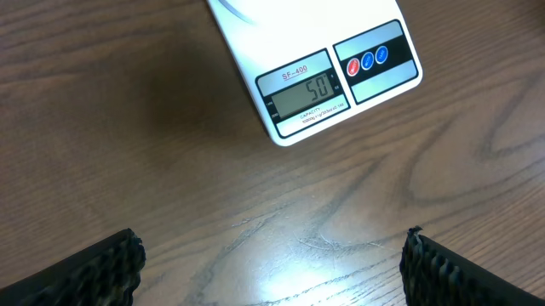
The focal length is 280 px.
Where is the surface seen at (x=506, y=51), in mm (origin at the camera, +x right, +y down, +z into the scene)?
(235, -104, 279)

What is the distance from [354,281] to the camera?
0.803ft

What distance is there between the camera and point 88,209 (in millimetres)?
222

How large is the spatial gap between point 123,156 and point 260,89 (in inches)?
4.94

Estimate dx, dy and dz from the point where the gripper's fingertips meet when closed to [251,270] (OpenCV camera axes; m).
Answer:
(-0.019, 0.066, 0.139)

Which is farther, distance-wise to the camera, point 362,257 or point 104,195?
point 362,257

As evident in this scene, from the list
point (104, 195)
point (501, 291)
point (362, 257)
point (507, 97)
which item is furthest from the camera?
point (507, 97)

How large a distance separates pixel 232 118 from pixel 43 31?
0.559 ft

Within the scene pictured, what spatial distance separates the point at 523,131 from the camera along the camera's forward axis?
0.903 feet

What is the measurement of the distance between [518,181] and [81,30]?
0.427 metres

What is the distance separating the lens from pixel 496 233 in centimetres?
26.5

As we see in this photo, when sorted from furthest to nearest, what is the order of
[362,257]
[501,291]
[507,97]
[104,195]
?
[507,97] → [362,257] → [104,195] → [501,291]

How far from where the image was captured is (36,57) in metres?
0.225

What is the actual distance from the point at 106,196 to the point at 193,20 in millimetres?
167

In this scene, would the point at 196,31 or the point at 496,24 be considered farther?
the point at 496,24

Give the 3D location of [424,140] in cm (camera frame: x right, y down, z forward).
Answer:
(14.2, -1.2, 26.1)

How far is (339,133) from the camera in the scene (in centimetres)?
25.1

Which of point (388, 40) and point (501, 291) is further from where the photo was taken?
point (388, 40)

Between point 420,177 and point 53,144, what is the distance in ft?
1.048

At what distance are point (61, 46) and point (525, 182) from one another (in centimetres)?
44.5

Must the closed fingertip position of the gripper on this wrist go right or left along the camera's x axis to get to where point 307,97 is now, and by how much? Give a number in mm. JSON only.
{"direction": "right", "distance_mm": 28}

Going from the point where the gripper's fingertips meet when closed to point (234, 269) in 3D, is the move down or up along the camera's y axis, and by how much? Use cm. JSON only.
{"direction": "down", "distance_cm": 6.5}

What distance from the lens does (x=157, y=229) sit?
22.7cm

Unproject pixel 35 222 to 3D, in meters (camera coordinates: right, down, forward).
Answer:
(-0.190, 0.055, 0.217)

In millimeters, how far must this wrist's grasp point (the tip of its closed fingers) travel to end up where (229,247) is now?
151

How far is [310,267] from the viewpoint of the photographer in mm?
241

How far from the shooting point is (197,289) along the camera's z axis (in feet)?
0.748
